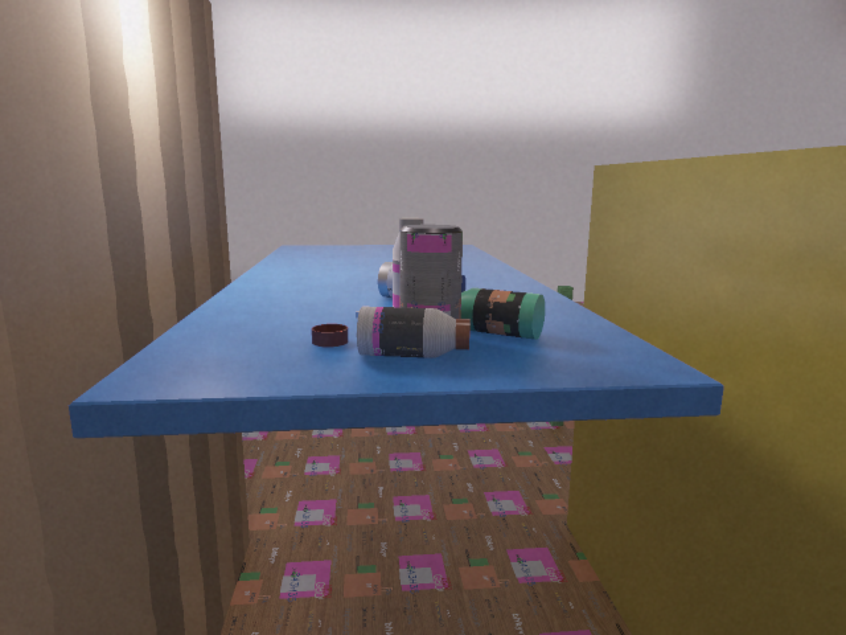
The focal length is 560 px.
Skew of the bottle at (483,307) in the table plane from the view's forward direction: 63 degrees
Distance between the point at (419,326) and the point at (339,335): 10.3 centimetres
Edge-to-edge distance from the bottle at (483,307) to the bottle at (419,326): 6.3 centimetres
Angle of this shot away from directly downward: 77 degrees
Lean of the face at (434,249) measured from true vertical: 0 degrees
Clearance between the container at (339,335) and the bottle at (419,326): 2.6 centimetres
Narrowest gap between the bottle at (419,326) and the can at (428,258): 0.8 centimetres
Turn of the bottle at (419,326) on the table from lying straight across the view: 6 degrees
